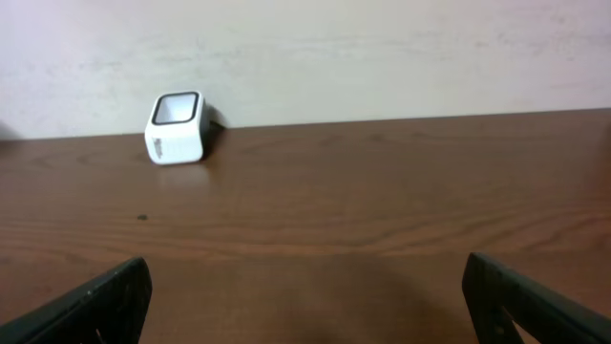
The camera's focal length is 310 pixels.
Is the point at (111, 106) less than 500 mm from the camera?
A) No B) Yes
A

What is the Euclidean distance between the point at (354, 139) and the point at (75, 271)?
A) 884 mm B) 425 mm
B

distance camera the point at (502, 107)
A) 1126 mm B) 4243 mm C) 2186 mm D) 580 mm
D

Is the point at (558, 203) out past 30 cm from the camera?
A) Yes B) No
A

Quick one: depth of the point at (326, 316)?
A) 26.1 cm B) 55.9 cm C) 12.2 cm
A

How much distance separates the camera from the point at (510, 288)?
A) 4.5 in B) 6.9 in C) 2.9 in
C

